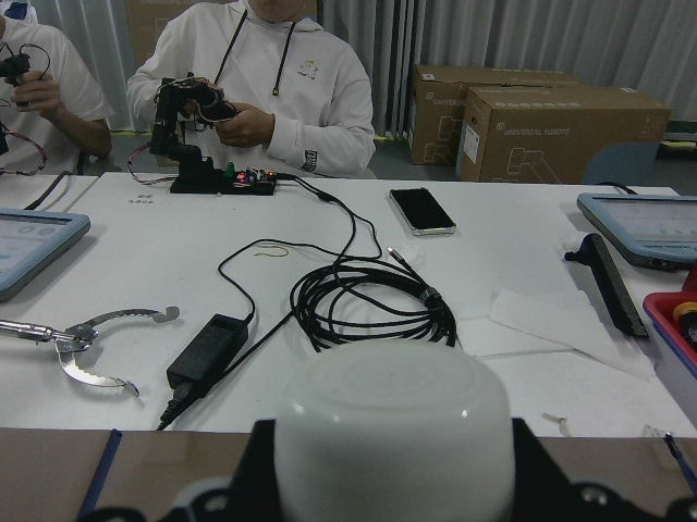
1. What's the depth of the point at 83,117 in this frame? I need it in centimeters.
130.0 centimeters
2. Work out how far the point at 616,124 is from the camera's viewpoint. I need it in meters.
2.433 meters
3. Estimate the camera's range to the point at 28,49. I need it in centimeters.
119.2 centimeters
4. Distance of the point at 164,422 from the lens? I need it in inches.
20.4 inches
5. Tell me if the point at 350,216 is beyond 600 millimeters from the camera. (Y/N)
Y
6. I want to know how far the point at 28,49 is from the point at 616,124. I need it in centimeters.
239.7 centimeters
